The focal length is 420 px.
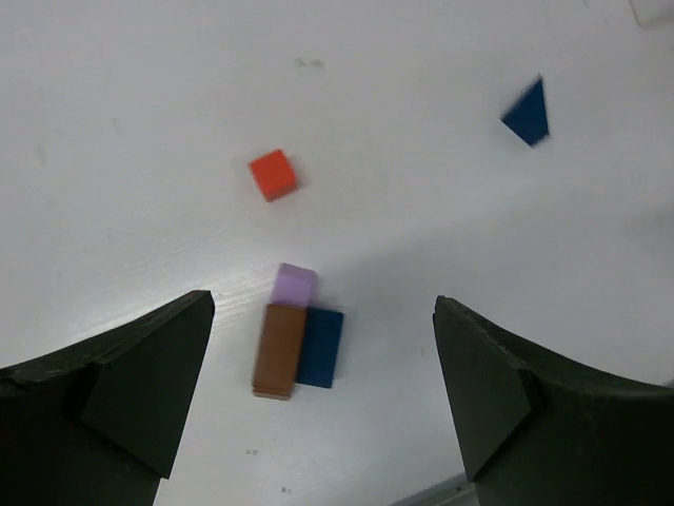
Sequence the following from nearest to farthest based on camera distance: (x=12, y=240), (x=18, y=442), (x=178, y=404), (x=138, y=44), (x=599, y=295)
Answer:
1. (x=18, y=442)
2. (x=178, y=404)
3. (x=12, y=240)
4. (x=138, y=44)
5. (x=599, y=295)

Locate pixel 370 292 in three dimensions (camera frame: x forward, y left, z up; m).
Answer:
(0.358, -0.029, -0.031)

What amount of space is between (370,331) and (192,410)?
0.524 feet

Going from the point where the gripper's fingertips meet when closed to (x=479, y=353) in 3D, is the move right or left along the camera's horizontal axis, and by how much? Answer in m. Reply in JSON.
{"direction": "right", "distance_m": 0.041}

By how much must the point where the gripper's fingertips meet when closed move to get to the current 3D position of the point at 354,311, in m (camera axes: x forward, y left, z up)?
(0.205, -0.021, -0.030)

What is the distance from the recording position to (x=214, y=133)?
356 millimetres

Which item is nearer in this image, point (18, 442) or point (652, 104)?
point (18, 442)

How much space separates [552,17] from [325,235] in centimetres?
31.1

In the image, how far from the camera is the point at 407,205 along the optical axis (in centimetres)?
36.8

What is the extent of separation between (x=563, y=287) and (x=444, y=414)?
0.159 m

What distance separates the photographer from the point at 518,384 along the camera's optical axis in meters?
0.080

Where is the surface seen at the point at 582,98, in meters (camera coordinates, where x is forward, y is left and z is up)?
(0.395, -0.237, 0.153)

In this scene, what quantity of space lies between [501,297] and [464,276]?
0.039m

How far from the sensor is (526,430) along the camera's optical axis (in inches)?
3.05

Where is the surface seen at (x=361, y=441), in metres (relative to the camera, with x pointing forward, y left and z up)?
(0.346, -0.021, -0.155)

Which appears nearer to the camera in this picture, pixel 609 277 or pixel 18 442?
pixel 18 442

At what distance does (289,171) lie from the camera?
32.9 cm

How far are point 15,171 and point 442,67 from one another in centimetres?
38.1

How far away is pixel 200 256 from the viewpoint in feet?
1.133

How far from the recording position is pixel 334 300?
13.93 inches

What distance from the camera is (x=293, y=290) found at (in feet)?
1.072

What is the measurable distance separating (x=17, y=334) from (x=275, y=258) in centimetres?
21.2

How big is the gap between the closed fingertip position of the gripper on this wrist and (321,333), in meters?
0.178

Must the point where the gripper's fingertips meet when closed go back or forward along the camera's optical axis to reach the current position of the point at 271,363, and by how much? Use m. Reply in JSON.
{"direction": "forward", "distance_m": 0.142}

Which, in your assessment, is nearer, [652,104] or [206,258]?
[206,258]

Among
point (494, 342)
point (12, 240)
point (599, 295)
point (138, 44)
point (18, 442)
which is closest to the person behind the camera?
point (18, 442)

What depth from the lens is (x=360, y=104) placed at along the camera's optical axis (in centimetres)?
37.2
